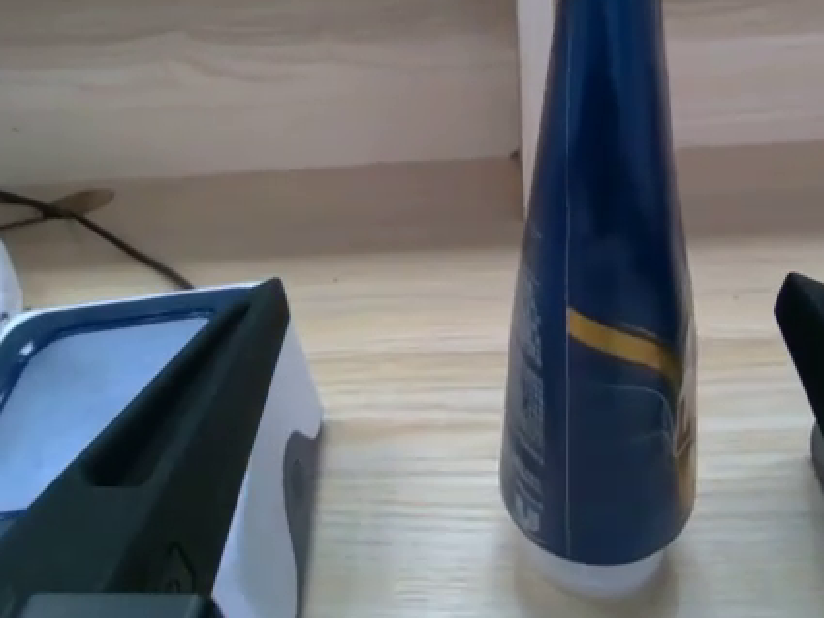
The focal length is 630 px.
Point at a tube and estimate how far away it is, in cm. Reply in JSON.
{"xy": [600, 307], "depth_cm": 11.7}
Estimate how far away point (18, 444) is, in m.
0.179
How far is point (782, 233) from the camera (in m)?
0.358
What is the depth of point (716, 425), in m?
0.247
